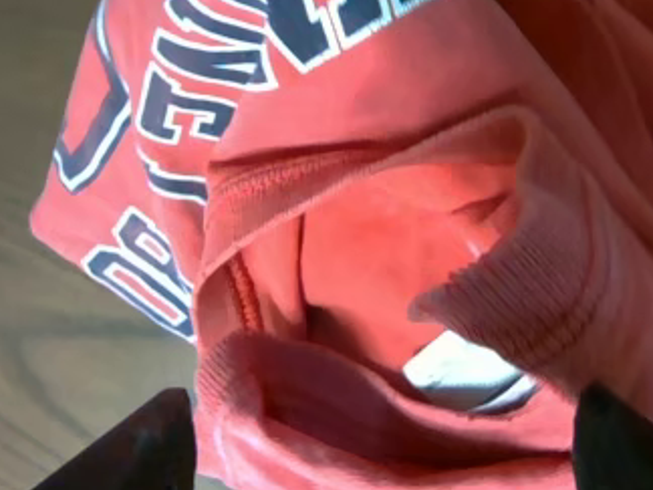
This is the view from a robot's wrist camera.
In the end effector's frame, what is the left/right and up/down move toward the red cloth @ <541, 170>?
27 millimeters to the right, 30 millimeters up
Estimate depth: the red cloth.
Approx. 110 millimeters
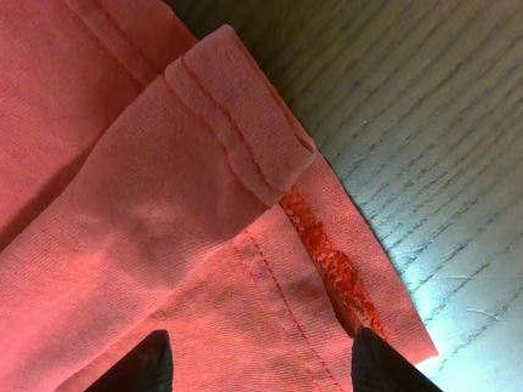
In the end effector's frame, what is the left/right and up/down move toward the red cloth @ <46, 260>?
63 millimeters to the left, 11 millimeters up
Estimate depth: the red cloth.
Approx. 116 millimeters
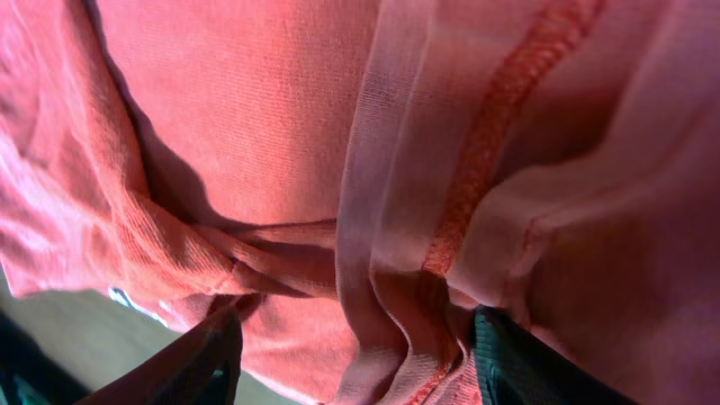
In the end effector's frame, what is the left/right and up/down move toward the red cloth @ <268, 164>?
25 millimeters to the left, 37 millimeters up
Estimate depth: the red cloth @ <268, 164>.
Approx. 105 millimeters
